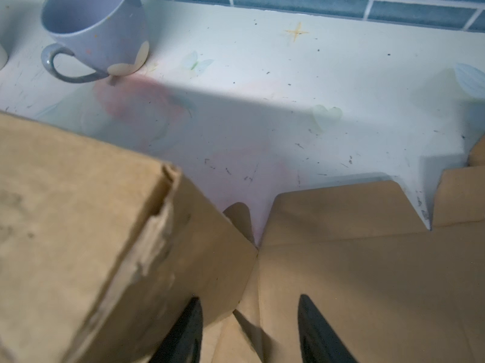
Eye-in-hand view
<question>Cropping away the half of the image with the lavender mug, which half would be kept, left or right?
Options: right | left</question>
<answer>right</answer>
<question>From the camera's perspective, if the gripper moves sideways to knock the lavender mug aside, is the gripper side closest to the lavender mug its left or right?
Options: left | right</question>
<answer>left</answer>
